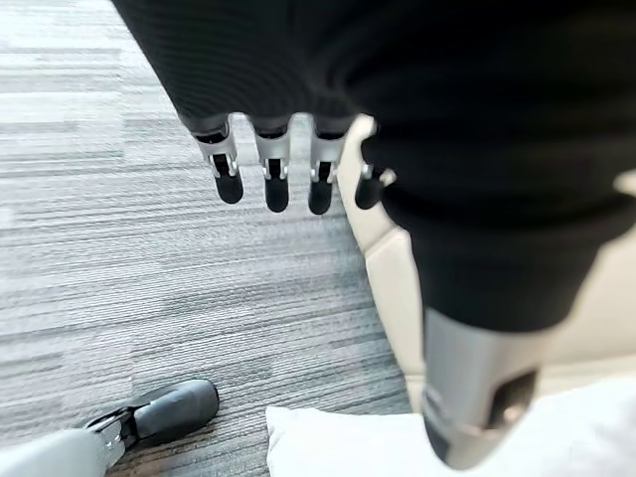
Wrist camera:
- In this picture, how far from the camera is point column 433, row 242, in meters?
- The depth is 0.059 m.
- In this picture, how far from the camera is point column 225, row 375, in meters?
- The depth is 0.496 m.
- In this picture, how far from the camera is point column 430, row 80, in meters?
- The depth is 0.048 m.
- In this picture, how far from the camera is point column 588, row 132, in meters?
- The depth is 0.043 m.
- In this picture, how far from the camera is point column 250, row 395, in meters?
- The depth is 0.491 m.
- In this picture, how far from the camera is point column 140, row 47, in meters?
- The depth is 0.070 m.
